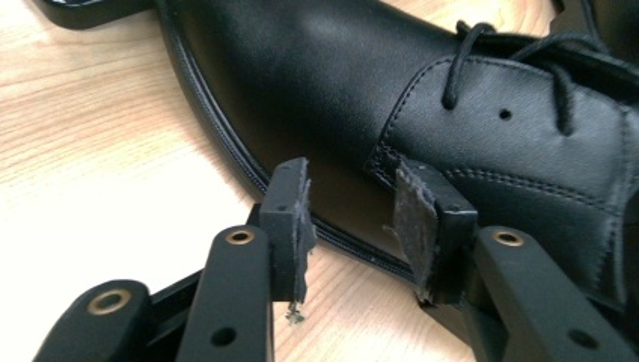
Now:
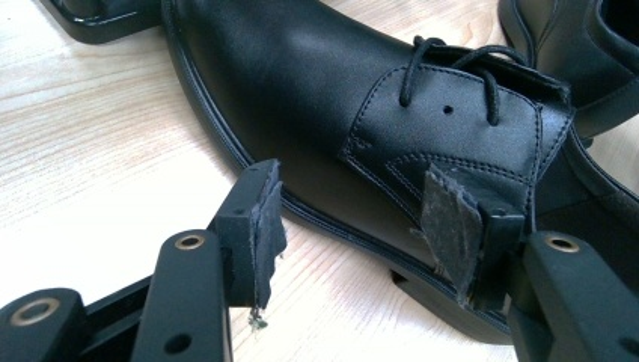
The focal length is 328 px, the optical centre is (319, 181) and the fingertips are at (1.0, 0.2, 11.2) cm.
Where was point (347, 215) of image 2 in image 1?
[371, 235]
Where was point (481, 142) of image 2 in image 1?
[548, 156]
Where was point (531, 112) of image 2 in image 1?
[615, 118]
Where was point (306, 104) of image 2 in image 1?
[325, 104]
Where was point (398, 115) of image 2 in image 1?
[440, 119]
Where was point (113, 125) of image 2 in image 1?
[98, 126]
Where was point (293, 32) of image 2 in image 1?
[309, 15]
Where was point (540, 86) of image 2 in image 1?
[629, 85]
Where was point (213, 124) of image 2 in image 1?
[214, 125]
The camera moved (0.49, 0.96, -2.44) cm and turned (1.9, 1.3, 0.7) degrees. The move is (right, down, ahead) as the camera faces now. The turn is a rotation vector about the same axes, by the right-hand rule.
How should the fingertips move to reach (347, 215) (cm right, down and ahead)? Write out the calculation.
In image 1: (371, 235)
Lens distortion: small
With the camera's turn undone = (371, 235) rotated by (-1.9, -1.3, -0.7) degrees = (364, 245)
Disparity in y = 245 - 215 = 30 px
Pixels from centre = 245 - 181 = 64 px
Depth = (focal length × move down - pixels from centre × move ahead) / disparity = (328 × 0.96 - 64 × (-2.44)) / 30 = (314.88 - (-156.16)) / 30 = 471.04 / 30 = 15.7 cm
Right of the camera = (x - centre x) × depth / focal length = (347 - 319) × 15.7 / 328 = 1.3 cm
Down from the camera = (y - centre y) × depth / focal length = (215 - 181) × 15.7 / 328 = 1.6 cm
Offset = (right, down, depth) - fingertips = (1.3, 1.6, 15.7) - (1.0, 0.2, 11.2) = (0.3, 1.4, 4.5) cm
Is that point where the fingertips would close? no
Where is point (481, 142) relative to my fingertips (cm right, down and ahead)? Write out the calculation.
In image 1: (548, 156)
Lens distortion: small
With the camera's turn undone = (548, 156) rotated by (-1.9, -1.3, -0.7) degrees = (536, 165)
Disparity in x = 536 - 481 = 55 px
Pixels from centre = 536 - 319 = 217 px
Depth = (focal length × move right - pixels from centre × move ahead) / disparity = (328 × 0.49 - 217 × (-2.44)) / 55 = (160.72 - (-529.48)) / 55 = 690.2 / 55 = 12.5 cm
Right of the camera = (x - centre x) × depth / focal length = (481 - 319) × 12.5 / 328 = 6.2 cm
Down from the camera = (y - centre y) × depth / focal length = (142 - 181) × 12.5 / 328 = -1.5 cm
Offset = (right, down, depth) - fingertips = (6.2, -1.5, 12.5) - (1.0, 0.2, 11.2) = (5.2, -1.7, 1.3) cm
Is that point where the fingertips would close? no
